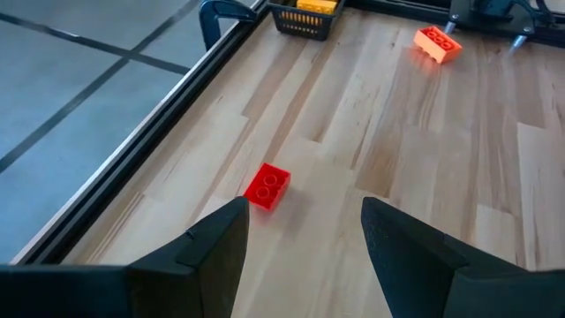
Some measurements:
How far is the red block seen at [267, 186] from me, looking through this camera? Somewhere near 29.3 cm.
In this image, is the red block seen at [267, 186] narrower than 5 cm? yes
